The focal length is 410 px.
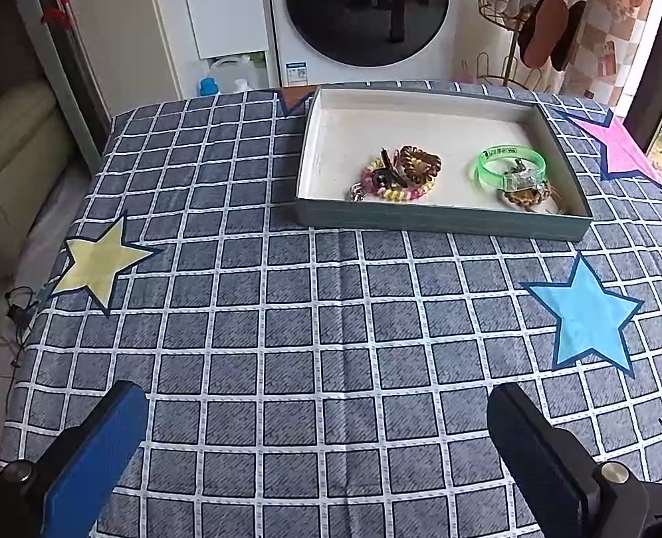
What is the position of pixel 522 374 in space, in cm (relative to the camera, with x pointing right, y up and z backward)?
(15.1, -8.3, -29.1)

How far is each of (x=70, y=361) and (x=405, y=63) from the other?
129.2cm

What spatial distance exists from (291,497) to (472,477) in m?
0.12

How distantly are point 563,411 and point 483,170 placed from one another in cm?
25.0

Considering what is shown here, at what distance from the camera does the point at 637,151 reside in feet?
1.53

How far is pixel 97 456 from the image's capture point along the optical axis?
7.7 centimetres

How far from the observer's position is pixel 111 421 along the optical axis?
86mm

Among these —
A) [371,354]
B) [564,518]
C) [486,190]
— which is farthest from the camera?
[486,190]

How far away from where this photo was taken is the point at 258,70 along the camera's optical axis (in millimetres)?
1279

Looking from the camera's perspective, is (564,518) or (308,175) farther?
(308,175)

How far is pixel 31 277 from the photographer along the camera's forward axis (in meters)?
1.01

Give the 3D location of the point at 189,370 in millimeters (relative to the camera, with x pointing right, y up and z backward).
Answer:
(-111, -80, -302)

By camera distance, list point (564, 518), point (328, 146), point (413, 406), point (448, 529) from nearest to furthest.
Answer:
point (564, 518), point (448, 529), point (413, 406), point (328, 146)

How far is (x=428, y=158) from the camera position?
1.356 feet

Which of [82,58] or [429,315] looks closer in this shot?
[429,315]

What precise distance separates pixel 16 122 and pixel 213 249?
0.88m

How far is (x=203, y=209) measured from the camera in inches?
15.97

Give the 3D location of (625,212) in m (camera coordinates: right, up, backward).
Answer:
(0.346, 0.065, -0.388)

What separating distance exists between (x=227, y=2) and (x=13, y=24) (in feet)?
2.21

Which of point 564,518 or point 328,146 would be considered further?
point 328,146

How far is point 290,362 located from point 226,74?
1.23 m

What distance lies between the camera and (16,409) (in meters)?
0.27

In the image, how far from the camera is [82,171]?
122.4 cm
